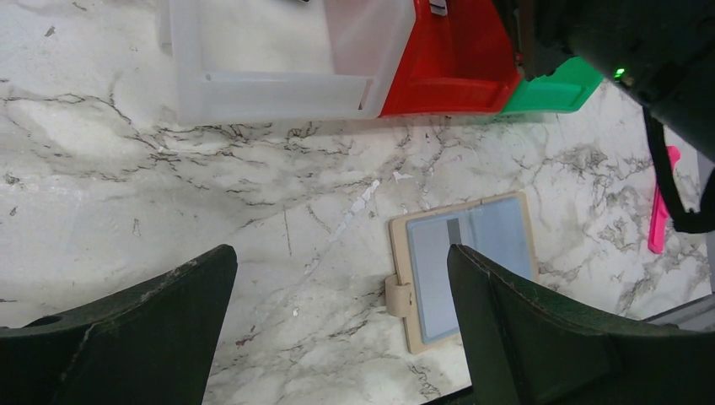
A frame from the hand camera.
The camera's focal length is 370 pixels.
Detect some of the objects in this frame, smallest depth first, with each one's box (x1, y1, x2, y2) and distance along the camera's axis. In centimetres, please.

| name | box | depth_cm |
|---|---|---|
| white plastic bin | [158, 0, 416, 125] | 22.2 |
| red plastic bin | [380, 0, 521, 116] | 31.3 |
| beige framed board | [385, 192, 538, 354] | 32.9 |

